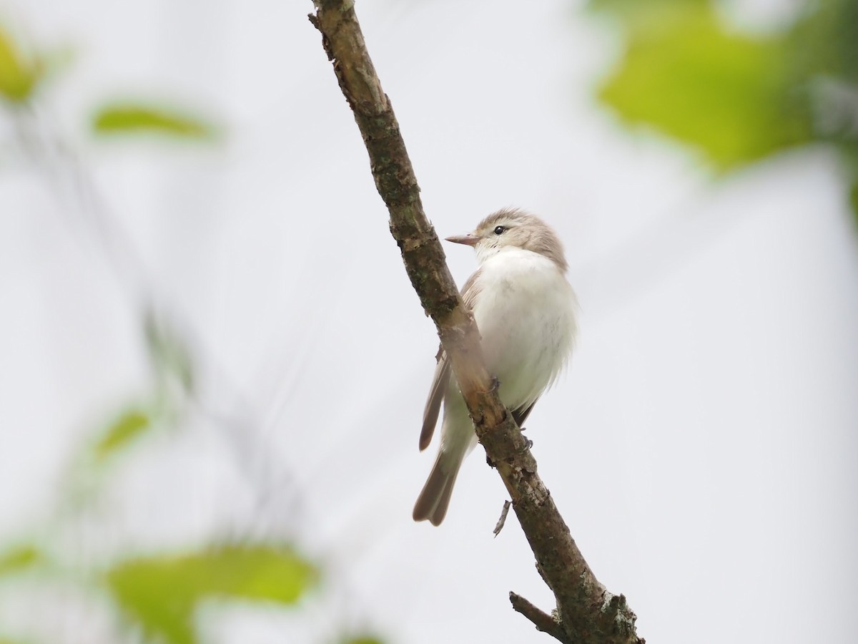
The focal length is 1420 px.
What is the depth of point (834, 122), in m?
0.210
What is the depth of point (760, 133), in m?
0.215
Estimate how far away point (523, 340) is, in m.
0.465
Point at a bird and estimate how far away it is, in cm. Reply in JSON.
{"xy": [508, 339], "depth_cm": 46.4}
